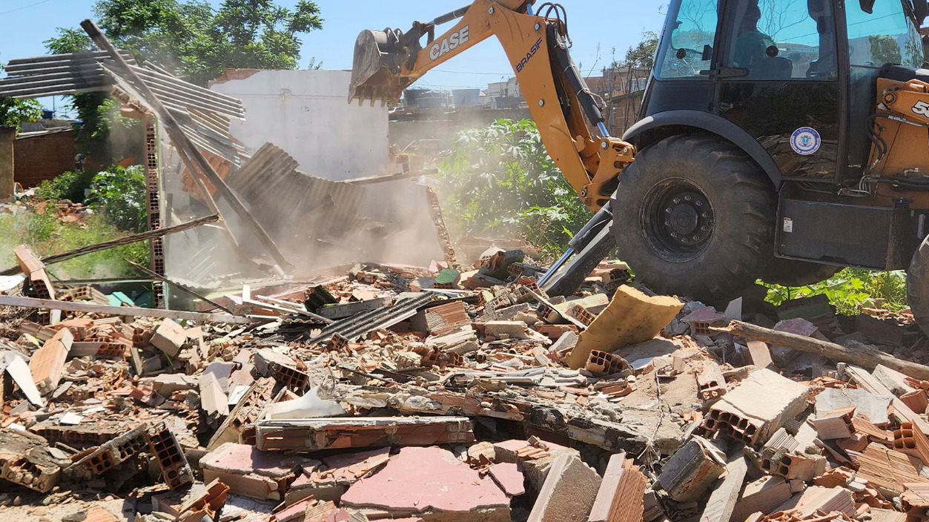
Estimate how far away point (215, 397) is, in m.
5.223
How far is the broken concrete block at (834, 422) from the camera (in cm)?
424.2
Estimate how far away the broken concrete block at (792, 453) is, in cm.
390.0
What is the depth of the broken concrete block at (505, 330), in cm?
638.3
